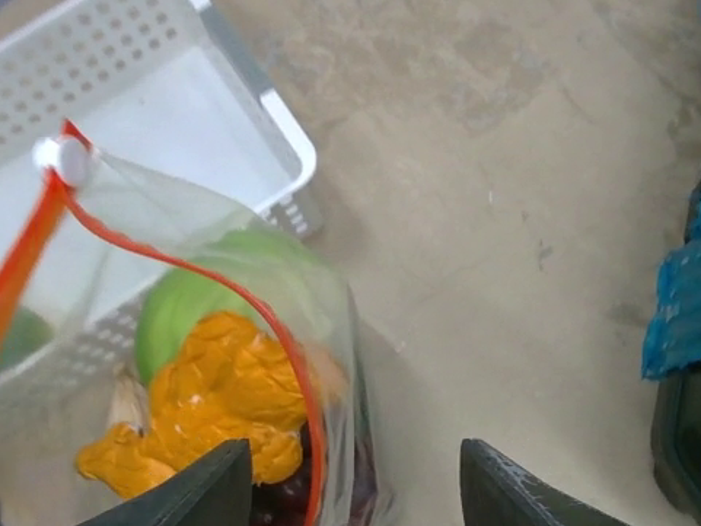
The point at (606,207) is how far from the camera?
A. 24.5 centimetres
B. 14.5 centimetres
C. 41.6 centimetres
C
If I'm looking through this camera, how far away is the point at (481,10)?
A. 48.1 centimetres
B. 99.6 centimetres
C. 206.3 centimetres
A
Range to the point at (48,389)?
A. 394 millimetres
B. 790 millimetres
A
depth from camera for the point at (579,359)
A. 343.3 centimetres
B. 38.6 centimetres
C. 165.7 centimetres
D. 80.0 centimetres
B
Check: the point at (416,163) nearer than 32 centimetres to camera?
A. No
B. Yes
A
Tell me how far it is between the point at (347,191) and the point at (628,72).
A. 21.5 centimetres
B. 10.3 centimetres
A
